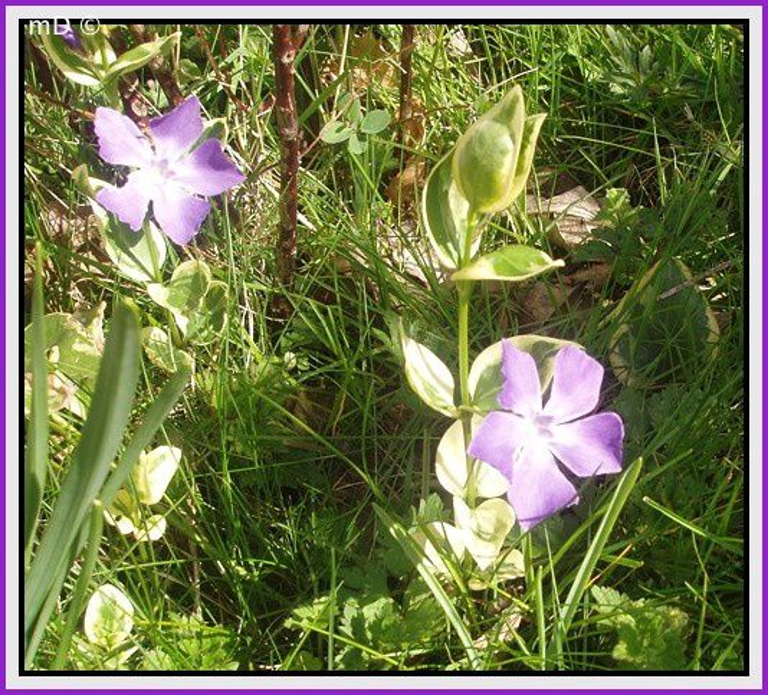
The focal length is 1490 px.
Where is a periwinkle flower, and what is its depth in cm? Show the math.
Position in the image: (548, 432)
Endpoints: (531, 527), (564, 347)
Span in the image = √((564 - 531)² + (527 - 347)²) = 183 px
Real span ≈ 5.3 cm
Depth = focal length · real span / span in the image = 1490 · 5.3 / 183 = 43.2 cm
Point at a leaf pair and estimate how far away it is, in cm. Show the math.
Position in the image: (102, 58)
Endpoints: (51, 59), (177, 42)
Span in the image = √((177 - 51)² + (59 - 42)²) = 127 px
Real span ≈ 4.3 cm
Depth = focal length · real span / span in the image = 1490 · 4.3 / 127 = 50.4 cm
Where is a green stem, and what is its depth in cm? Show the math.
Position in the image: (465, 359)
Endpoints: (471, 212), (471, 505)
Span in the image = 505 - 212 = 293 px
Real span ≈ 8.3 cm
Depth = focal length · real span / span in the image = 1490 · 8.3 / 293 = 42.2 cm
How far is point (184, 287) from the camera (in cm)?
50.7
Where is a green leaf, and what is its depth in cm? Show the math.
Position in the image: (85, 471)
Endpoints: (28, 661), (134, 310)
Span in the image = √((134 - 28)² + (661 - 310)²) = 367 px
Real span ≈ 9.9 cm
Depth = focal length · real span / span in the image = 1490 · 9.9 / 367 = 40.2 cm
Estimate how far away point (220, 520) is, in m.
0.49
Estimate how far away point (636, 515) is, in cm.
47.3
